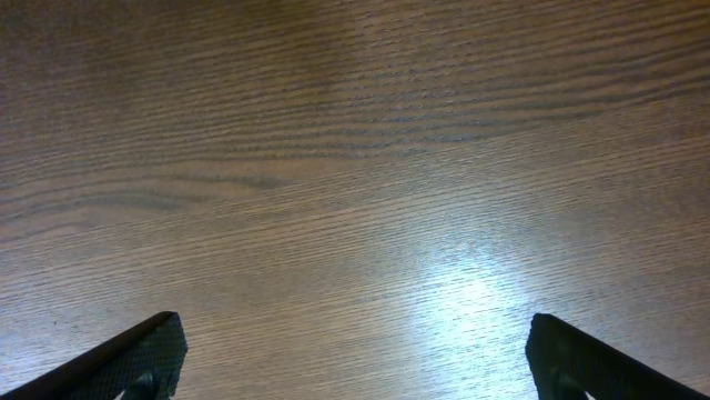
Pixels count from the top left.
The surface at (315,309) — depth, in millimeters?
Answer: 204 millimeters
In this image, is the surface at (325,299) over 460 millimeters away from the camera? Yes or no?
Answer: no
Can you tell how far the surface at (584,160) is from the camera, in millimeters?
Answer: 188 millimeters
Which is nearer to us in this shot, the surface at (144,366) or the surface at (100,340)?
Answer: the surface at (144,366)
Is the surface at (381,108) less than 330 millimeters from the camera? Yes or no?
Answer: yes
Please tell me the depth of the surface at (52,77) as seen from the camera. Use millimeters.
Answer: 163 millimeters
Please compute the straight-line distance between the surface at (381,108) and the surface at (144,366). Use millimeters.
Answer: 140 millimeters
